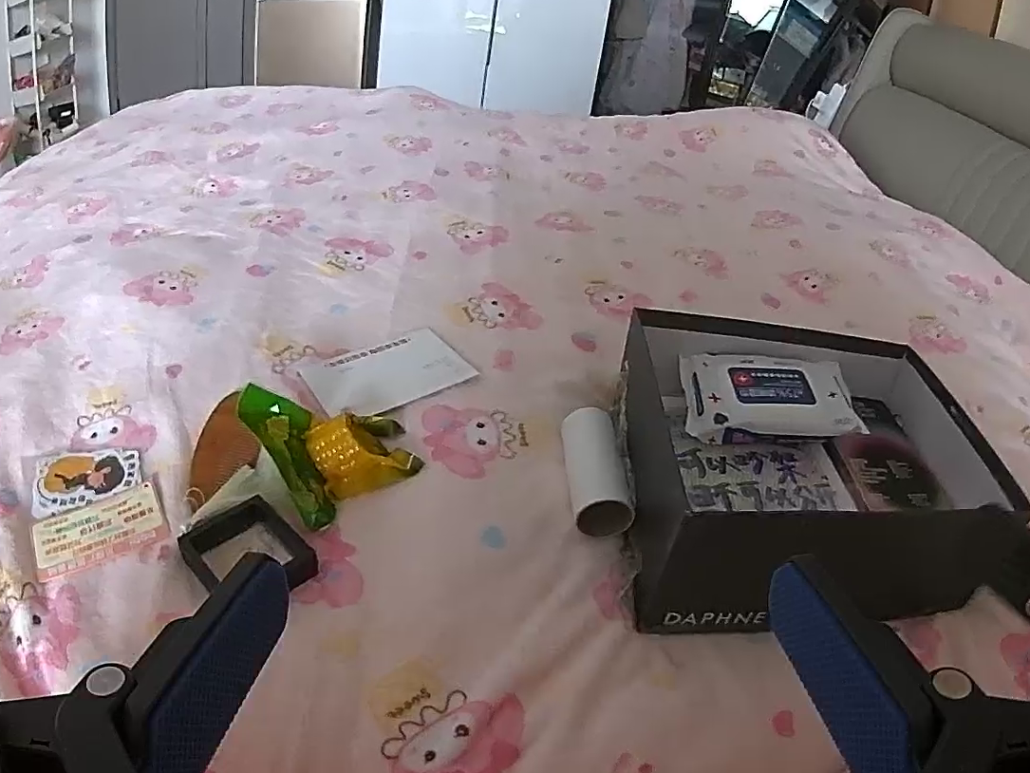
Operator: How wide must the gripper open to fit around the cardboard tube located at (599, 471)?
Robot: 45mm
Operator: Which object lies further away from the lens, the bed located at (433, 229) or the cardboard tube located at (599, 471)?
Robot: The bed
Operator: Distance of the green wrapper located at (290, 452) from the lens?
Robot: 381mm
